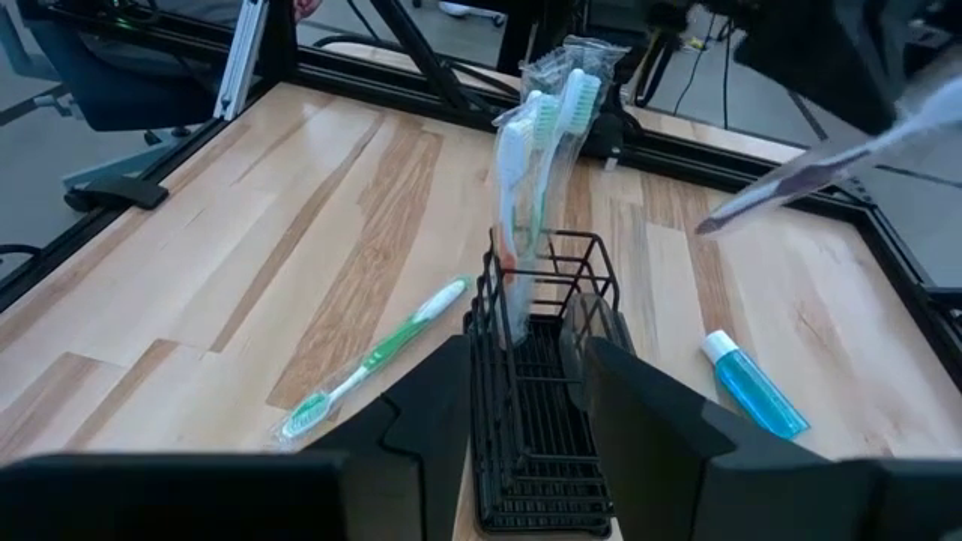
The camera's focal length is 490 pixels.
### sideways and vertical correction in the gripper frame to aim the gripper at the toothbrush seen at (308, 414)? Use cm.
12 cm left, 13 cm down

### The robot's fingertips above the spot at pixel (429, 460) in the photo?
yes

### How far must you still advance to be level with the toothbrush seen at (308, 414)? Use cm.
approximately 16 cm

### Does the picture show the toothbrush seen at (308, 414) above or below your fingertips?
below

